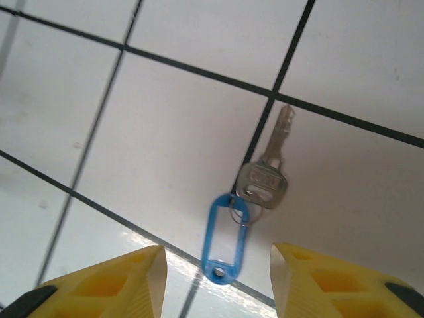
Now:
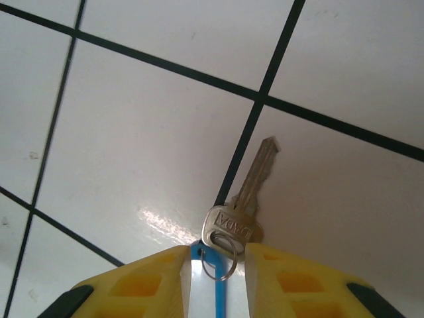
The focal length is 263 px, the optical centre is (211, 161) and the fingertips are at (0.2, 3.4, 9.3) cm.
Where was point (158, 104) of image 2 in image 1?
[190, 100]
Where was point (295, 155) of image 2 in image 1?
[307, 141]
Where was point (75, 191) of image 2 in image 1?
[114, 174]
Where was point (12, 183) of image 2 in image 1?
[56, 170]
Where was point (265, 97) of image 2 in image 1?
[276, 94]
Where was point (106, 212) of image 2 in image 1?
[141, 191]
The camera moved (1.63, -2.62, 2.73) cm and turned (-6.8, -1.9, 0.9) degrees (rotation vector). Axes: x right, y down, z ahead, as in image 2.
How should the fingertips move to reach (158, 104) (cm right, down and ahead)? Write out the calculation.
In image 1: (190, 100)
Lens distortion: small
Without the rotation = (190, 100) rotated by (6.8, 1.9, -0.9) degrees = (197, 66)
Shift in x = 197 - 158 = 39 px
Pixels from centre = 197 - 211 = -14 px
Depth = (focal length * move right - pixels from centre * move ahead) / shift = (263 * 1.63 - (-14) * 2.73) / 39 = (428.69 - (-38.22)) / 39 = 466.91 / 39 = 12.0 cm
Right of the camera = (x - centre x) * depth / focal length = (158 - 211) * 12.0 / 263 = -2.4 cm
Down from the camera = (y - centre y) * depth / focal length = (104 - 161) * 12.0 / 263 = -2.6 cm
From the fingertips = (right, down, depth) - fingertips = (-2.4, -2.6, 12.0) - (0.2, 3.4, 9.3) = (-2.6, -6.0, 2.7) cm
If I closed now, would that point be between the fingertips? no
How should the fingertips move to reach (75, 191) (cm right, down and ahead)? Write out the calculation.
In image 1: (114, 174)
Lens distortion: small
Without the rotation = (114, 174) rotated by (6.8, 1.9, -0.9) degrees = (124, 144)
Shift in x = 124 - 75 = 49 px
Pixels from centre = 124 - 211 = -87 px
Depth = (focal length * move right - pixels from centre * move ahead) / shift = (263 * 1.63 - (-87) * 2.73) / 49 = (428.69 - (-237.51)) / 49 = 666.2 / 49 = 13.6 cm
Right of the camera = (x - centre x) * depth / focal length = (75 - 211) * 13.6 / 263 = -7.0 cm
Down from the camera = (y - centre y) * depth / focal length = (191 - 161) * 13.6 / 263 = 1.6 cm
From the fingertips = (right, down, depth) - fingertips = (-7.0, 1.6, 13.6) - (0.2, 3.4, 9.3) = (-7.2, -1.8, 4.3) cm
If I closed now, would that point be between the fingertips? no
